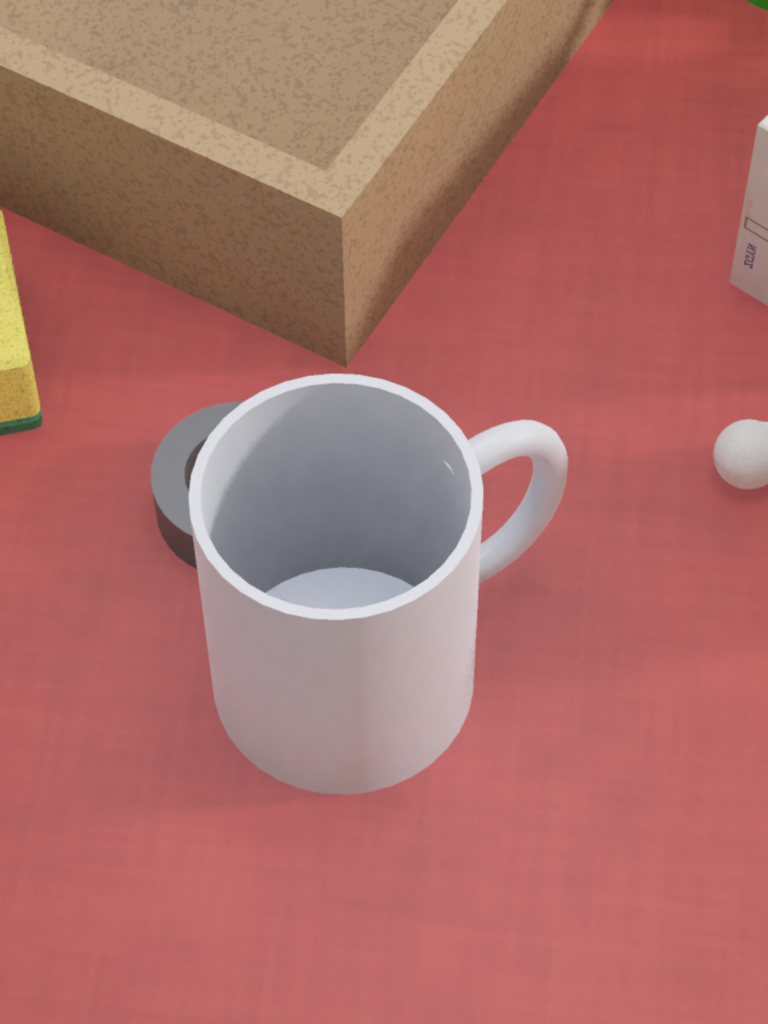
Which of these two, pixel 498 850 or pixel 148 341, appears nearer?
pixel 498 850

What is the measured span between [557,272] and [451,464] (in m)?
0.164

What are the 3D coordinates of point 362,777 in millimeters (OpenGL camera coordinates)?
(-6, -76, -704)

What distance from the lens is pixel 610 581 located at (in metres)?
0.750

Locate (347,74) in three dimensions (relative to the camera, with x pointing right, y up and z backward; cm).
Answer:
(-1.3, 15.2, -86.0)

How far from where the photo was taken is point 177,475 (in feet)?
2.459

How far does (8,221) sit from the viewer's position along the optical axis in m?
0.829

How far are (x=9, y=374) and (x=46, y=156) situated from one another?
0.268 ft

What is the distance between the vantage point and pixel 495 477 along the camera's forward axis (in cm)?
77.1

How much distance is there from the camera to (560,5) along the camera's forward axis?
83.1 cm

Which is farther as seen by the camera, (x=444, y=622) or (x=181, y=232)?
(x=181, y=232)

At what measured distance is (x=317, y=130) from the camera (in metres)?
0.846

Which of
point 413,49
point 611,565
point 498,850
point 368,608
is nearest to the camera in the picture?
point 368,608

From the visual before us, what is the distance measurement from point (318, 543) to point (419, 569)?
0.031 m

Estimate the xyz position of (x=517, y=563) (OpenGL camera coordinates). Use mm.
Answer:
(41, -16, -754)

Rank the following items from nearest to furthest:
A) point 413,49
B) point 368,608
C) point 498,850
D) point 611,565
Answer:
point 368,608 → point 498,850 → point 611,565 → point 413,49

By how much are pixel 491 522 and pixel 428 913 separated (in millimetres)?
132

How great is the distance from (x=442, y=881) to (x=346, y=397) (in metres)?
0.140

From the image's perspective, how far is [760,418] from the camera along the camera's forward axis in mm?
783

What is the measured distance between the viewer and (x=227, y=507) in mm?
687

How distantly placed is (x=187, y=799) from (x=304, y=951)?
0.191 ft

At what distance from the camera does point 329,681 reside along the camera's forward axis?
656 mm

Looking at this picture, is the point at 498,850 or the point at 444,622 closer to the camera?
the point at 444,622
